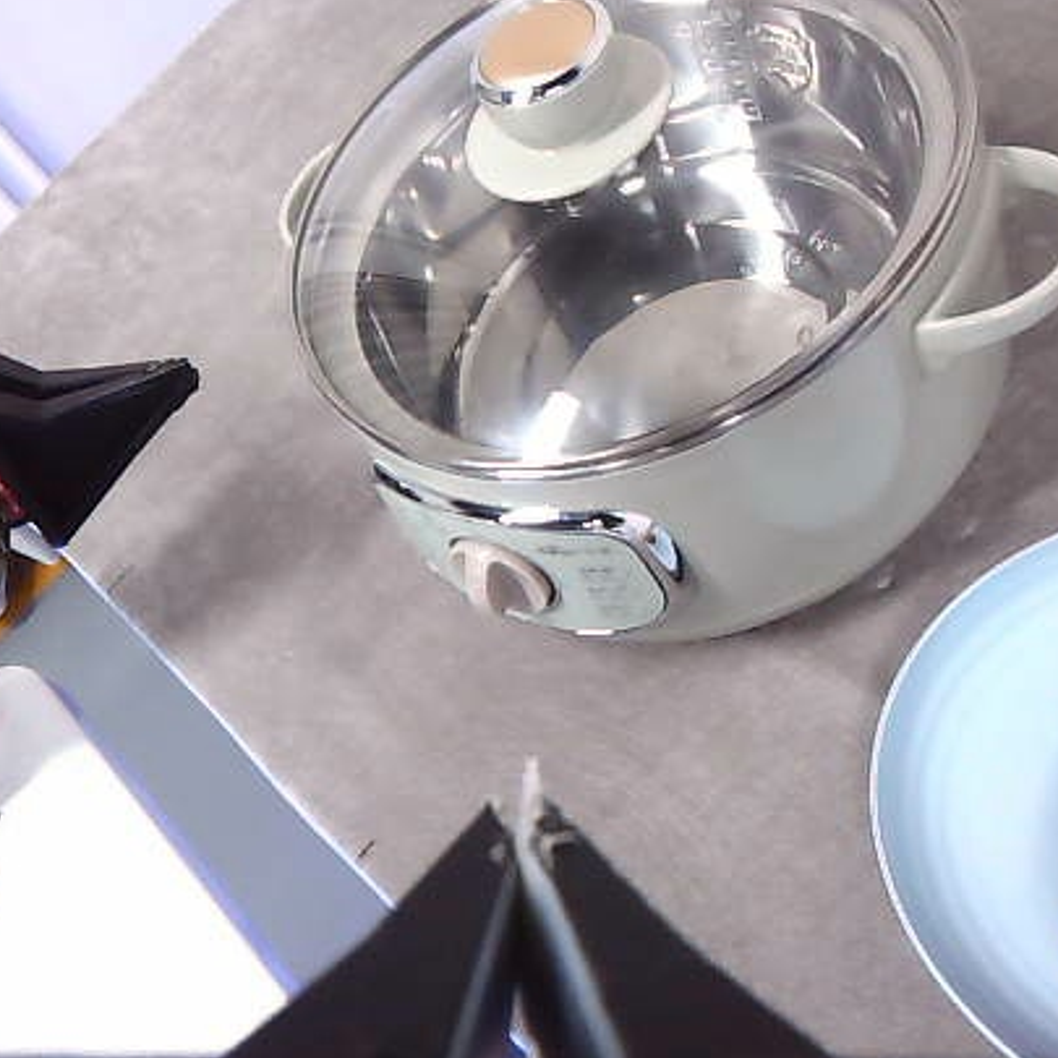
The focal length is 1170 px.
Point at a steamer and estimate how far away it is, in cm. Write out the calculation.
Position in the image: (764, 529)
Endpoints: (392, 514), (964, 50)
Span in pixels = sqrt((964 - 392)^2 + (514 - 50)^2) = 737 px
Physical span ≈ 24.2 cm
Distance = focal length * physical span / span in pixels = 1170 * 24.2 / 737 = 38.4 cm
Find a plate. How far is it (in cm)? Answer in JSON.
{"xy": [999, 737], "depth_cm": 39.6}
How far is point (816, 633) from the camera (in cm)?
44.6
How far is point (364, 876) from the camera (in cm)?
47.1
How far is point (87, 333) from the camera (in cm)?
70.7
